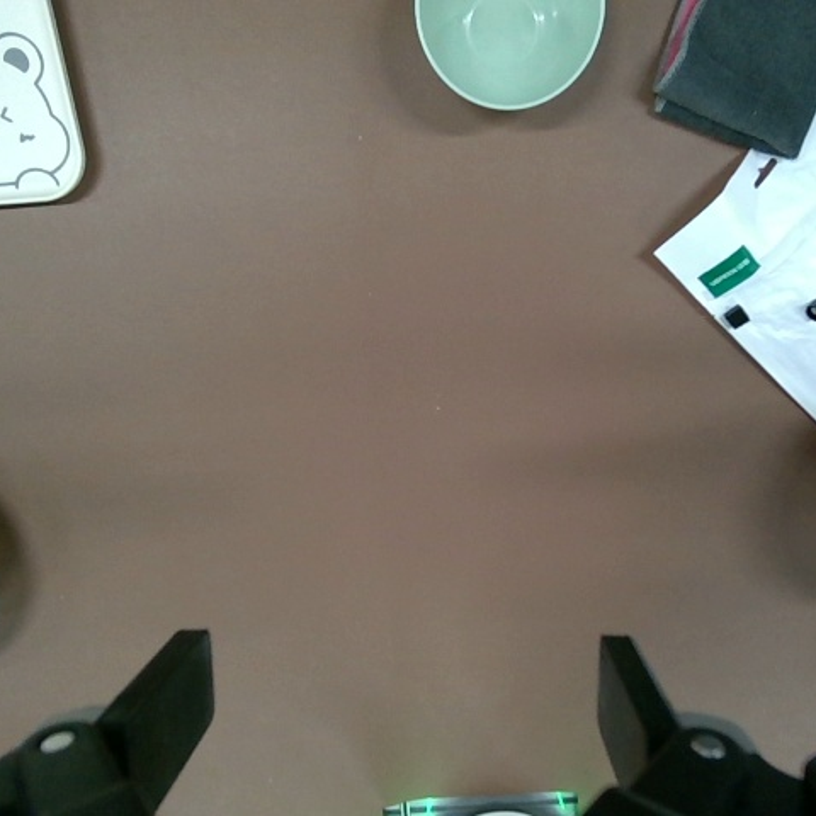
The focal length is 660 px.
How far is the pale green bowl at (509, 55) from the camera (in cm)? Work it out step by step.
Actual size: about 10.9 cm
Opposite edges: (427, 55), (592, 55)
Size in the image = 592 - 427 = 165 px
Depth = focal length * actual size / size in the image = 660 * 10.9 / 165 = 43.6 cm
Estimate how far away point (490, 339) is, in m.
0.524
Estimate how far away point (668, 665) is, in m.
0.621
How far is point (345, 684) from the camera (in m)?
0.614
